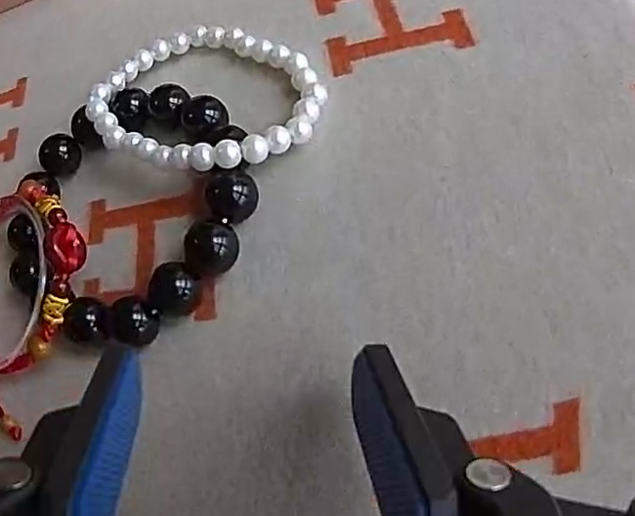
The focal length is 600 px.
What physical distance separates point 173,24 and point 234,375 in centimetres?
13.8

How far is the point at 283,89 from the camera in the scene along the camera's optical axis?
184 millimetres

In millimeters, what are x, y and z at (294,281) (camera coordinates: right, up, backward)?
(-6, -6, -159)

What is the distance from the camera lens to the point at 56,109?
214 mm

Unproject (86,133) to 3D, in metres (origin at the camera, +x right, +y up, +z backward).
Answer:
(-0.078, 0.042, -0.190)

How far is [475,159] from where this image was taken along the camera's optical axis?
15.6 centimetres

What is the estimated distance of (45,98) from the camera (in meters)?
0.219

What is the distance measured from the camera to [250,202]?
163 mm

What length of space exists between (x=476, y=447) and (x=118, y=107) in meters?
0.149

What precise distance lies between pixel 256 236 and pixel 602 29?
0.123m

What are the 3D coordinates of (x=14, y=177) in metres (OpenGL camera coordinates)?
(-0.116, 0.030, -0.207)

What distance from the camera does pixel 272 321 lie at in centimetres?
15.6

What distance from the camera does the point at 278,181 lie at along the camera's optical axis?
6.75 inches

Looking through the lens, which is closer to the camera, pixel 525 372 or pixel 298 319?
pixel 525 372

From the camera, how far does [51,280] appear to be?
6.22 inches

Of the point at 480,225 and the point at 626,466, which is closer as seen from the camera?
the point at 626,466

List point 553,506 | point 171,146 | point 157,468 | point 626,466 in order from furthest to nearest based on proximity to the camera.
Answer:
point 171,146, point 157,468, point 626,466, point 553,506

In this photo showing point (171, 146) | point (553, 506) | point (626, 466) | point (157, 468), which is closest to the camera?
point (553, 506)

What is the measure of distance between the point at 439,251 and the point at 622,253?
48mm

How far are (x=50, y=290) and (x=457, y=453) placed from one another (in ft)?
0.400

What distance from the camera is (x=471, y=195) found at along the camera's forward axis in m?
0.153
